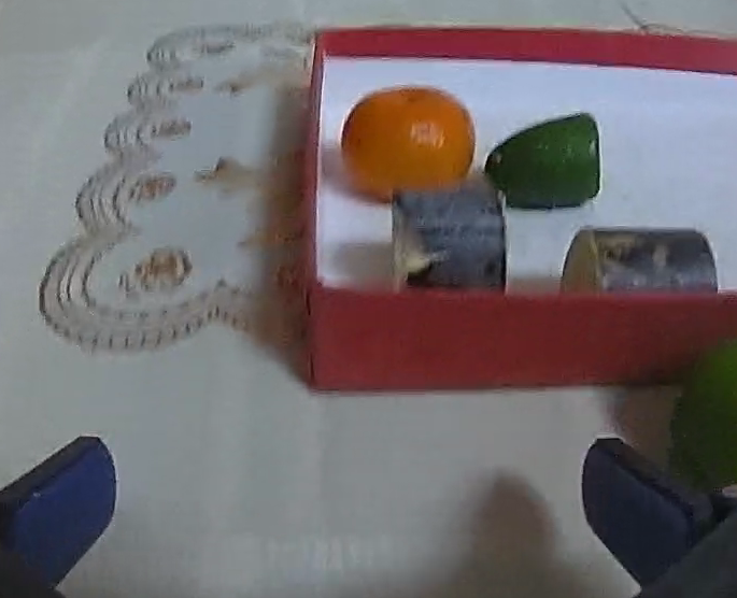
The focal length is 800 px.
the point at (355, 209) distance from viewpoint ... 10.6 in
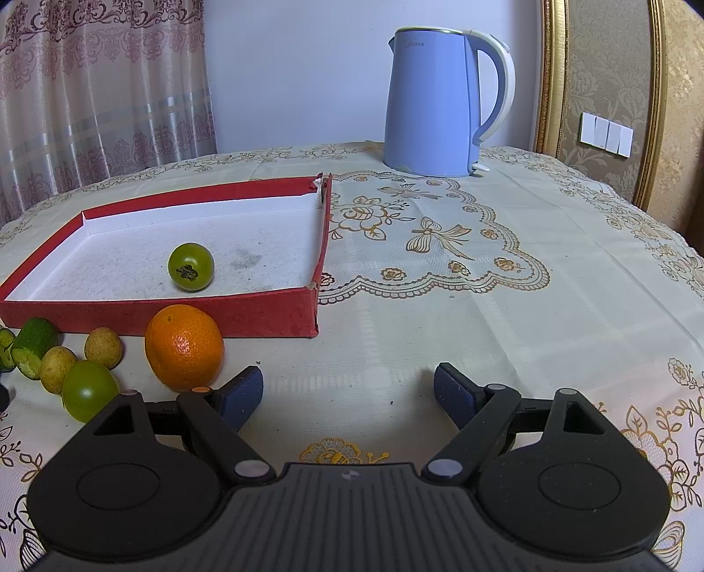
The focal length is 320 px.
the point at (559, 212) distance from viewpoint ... 13.7 in
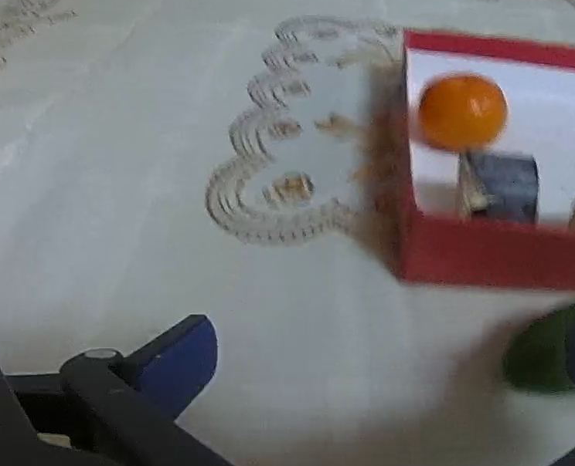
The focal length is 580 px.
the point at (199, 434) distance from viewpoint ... 6.3 in
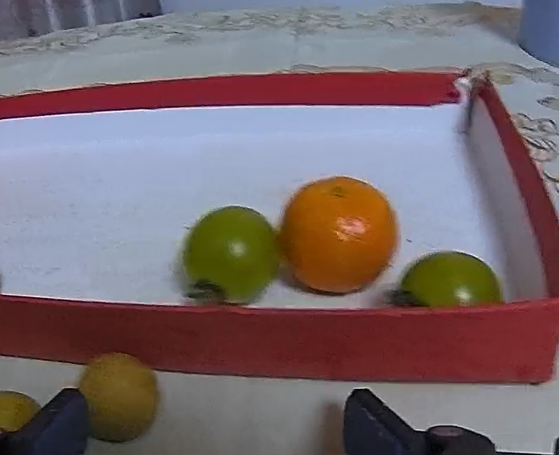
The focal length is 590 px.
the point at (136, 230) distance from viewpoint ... 10.3 in
